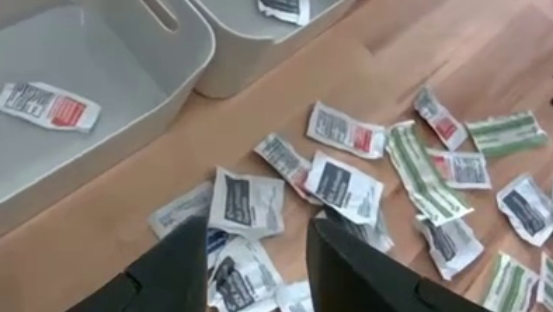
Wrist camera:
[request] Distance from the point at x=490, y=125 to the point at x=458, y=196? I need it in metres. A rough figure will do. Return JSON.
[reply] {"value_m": 0.09}
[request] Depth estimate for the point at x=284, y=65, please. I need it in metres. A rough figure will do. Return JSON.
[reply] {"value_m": 0.37}
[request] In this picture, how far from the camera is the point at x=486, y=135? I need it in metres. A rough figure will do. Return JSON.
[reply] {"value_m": 0.42}
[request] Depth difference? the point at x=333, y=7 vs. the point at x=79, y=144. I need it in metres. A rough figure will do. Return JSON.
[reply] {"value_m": 0.06}
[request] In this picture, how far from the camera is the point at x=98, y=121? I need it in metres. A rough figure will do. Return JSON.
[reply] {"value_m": 0.29}
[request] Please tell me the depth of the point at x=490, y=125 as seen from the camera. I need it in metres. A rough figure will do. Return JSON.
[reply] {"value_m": 0.43}
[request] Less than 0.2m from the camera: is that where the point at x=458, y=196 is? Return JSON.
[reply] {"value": false}
